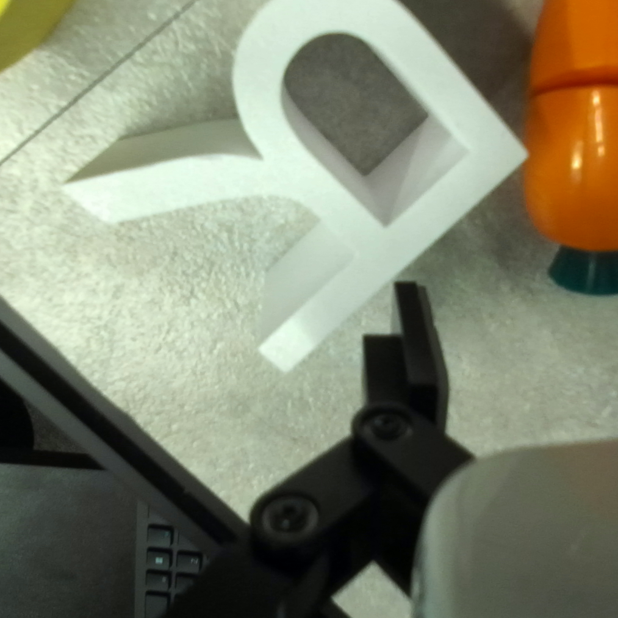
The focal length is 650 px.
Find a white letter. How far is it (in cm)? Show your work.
Position in the image: (468, 124)
Opposite edges: (234, 98), (395, 278)
Apparent size = √((395 − 234)² + (278 − 98)²) = 241 px
Physical size ≈ 4.4 cm
Distance = focal length × physical size ÷ apparent size = 650 × 4.4 ÷ 241 = 11.9 cm
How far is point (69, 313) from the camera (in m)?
0.168
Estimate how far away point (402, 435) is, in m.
0.105
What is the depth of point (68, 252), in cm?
16.1
